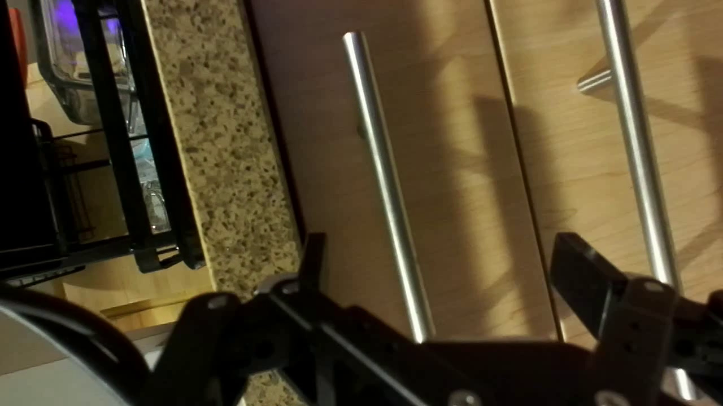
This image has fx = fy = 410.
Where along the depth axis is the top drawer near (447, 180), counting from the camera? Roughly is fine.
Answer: Maybe 22 centimetres.
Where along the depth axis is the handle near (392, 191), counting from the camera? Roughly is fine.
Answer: Maybe 19 centimetres.
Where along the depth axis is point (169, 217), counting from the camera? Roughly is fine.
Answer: Maybe 28 centimetres.
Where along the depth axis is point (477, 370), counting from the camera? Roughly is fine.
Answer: Maybe 9 centimetres.
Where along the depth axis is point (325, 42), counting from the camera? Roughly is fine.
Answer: Maybe 21 centimetres.
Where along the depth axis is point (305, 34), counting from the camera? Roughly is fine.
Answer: Maybe 21 centimetres.
